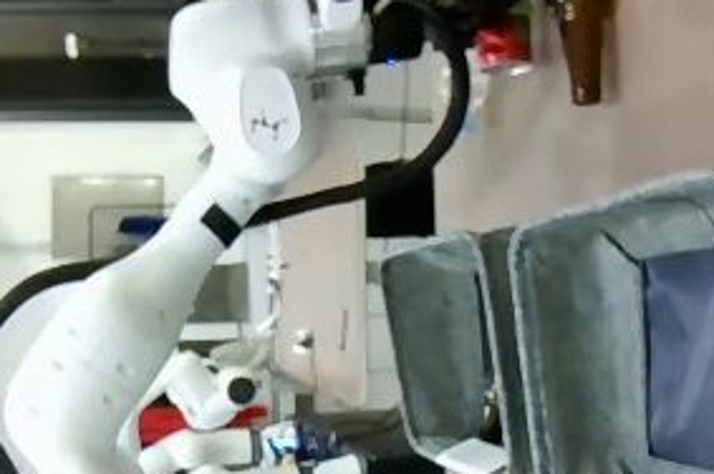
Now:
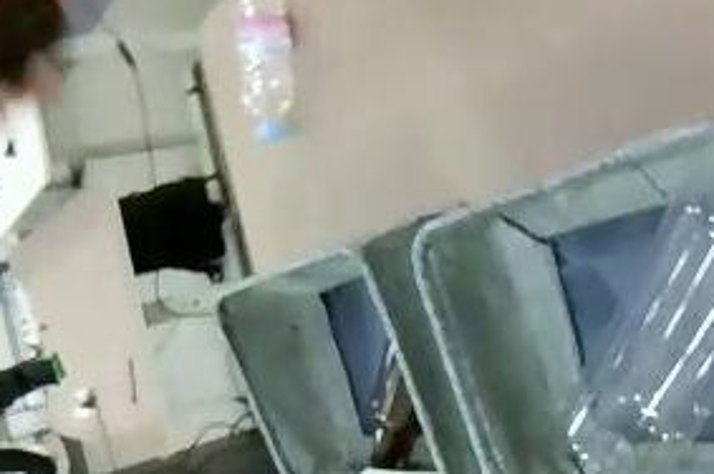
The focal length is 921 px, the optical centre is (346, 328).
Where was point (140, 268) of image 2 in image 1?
[372, 229]
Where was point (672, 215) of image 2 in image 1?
out of view
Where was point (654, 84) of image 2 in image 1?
out of view
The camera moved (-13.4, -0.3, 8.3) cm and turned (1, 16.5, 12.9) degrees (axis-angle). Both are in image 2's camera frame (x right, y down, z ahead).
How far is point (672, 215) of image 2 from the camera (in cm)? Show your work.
In image 1: out of view, so can't triangulate
Depth by eye: about 54.1 cm
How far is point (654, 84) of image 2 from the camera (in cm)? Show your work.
In image 1: out of view, so can't triangulate
Depth by eye: about 53.5 cm
